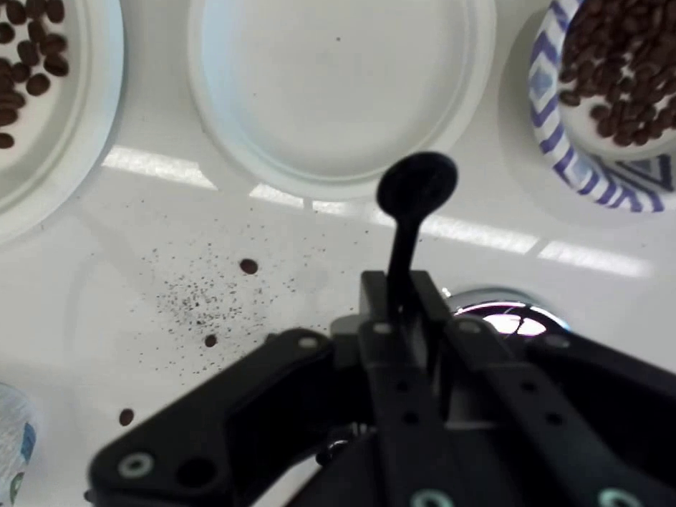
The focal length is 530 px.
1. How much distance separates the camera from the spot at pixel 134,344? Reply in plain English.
I'd say 30.2 centimetres.
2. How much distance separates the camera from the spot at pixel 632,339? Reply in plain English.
I'd say 36.2 centimetres.
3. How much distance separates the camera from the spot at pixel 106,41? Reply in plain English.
I'd say 23.3 centimetres.
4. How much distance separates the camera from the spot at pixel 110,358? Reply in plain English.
I'd say 30.2 centimetres.
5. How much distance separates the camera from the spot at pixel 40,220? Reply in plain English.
I'd say 25.2 centimetres.
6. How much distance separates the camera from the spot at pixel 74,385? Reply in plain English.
I'd say 30.4 centimetres.
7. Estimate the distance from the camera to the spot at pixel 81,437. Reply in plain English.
Roughly 31.6 centimetres from the viewpoint.
